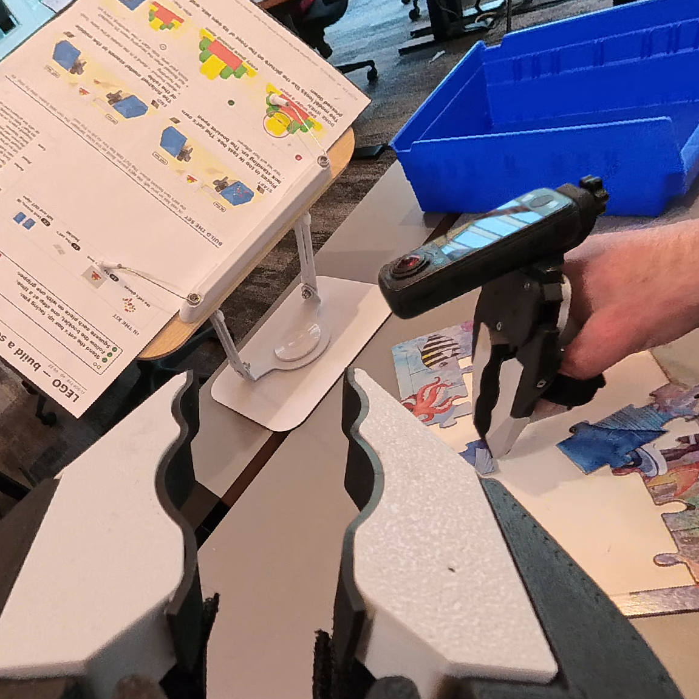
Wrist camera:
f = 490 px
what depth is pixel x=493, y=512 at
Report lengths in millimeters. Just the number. 87
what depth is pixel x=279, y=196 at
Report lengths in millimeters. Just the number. 502
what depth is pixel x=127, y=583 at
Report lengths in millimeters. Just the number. 63
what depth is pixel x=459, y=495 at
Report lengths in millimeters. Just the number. 90
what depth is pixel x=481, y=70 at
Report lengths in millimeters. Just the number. 747
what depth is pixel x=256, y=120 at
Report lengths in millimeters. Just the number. 520
